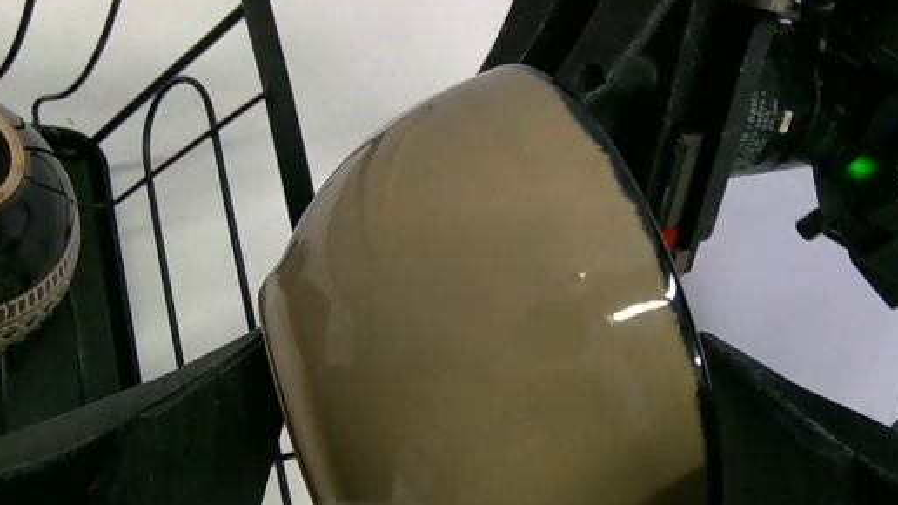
Quick one: is the brown patterned bowl at (20, 218) leftward of the tool tip? -> Yep.
Would the hand remain short of the brown patterned bowl at (20, 218) following a 3.2 cm forward move along its axis? -> Yep.
